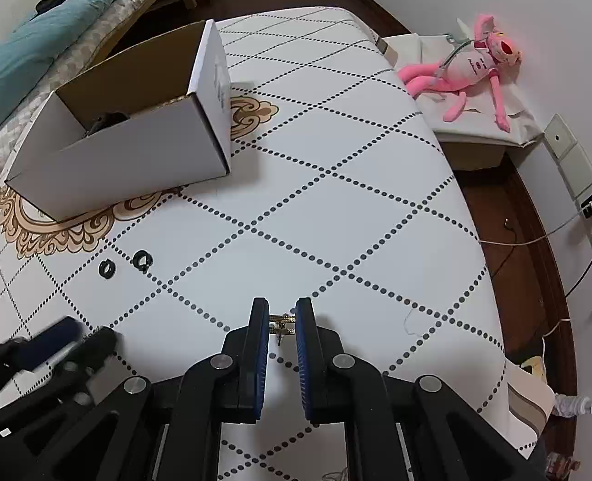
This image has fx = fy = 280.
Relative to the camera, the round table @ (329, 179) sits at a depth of 17.7 centimetres.
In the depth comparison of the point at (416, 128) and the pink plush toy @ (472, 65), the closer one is the point at (416, 128).
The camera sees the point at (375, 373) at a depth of 7.0 centimetres.
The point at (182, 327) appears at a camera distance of 14.7 centimetres.
